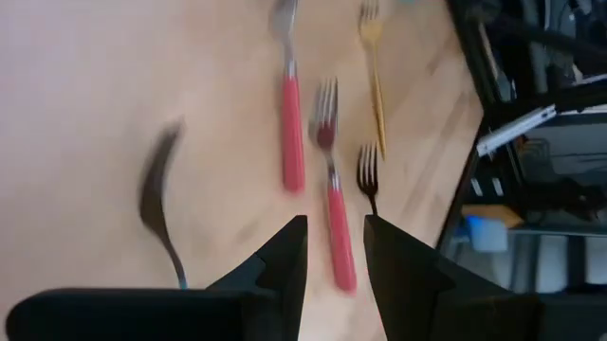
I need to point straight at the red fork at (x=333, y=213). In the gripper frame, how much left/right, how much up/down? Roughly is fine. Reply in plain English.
It's 13 mm to the right and 71 mm down in the gripper's frame.
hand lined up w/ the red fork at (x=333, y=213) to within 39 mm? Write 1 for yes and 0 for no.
0
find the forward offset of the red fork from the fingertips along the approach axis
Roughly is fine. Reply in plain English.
The red fork: 148 mm.
